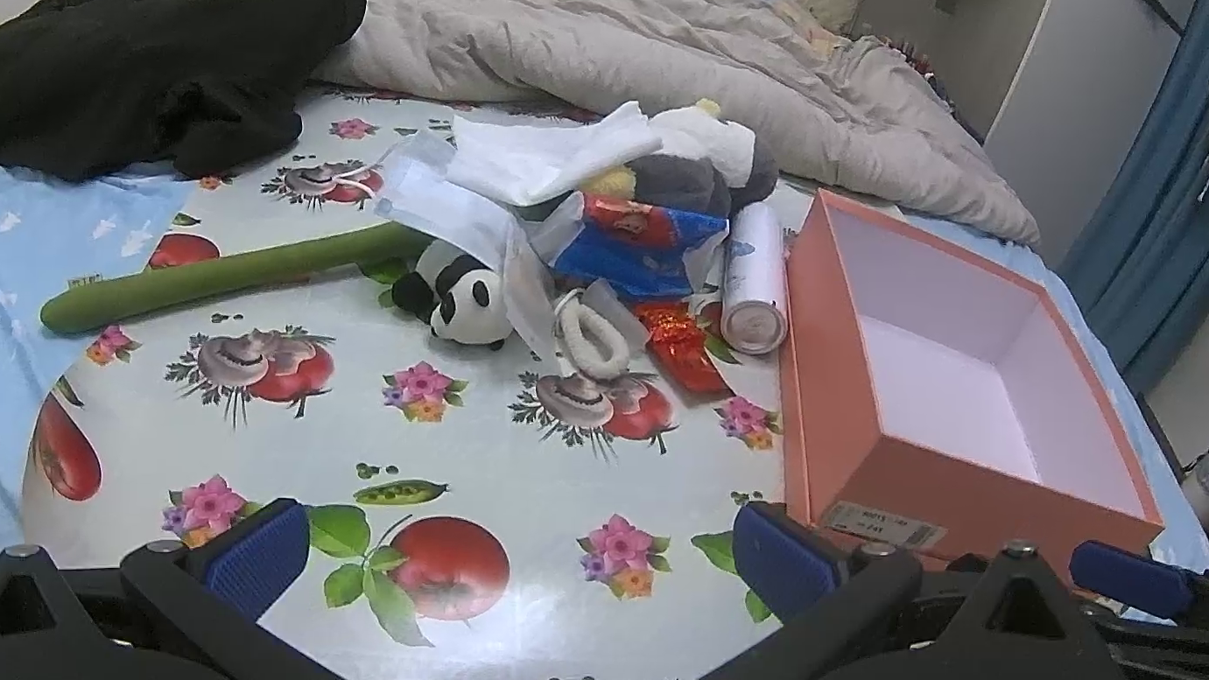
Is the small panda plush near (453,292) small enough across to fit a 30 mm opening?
no
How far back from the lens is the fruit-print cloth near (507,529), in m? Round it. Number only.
0.39
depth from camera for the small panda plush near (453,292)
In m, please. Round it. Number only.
0.47
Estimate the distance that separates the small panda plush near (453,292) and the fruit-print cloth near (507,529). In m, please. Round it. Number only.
0.18
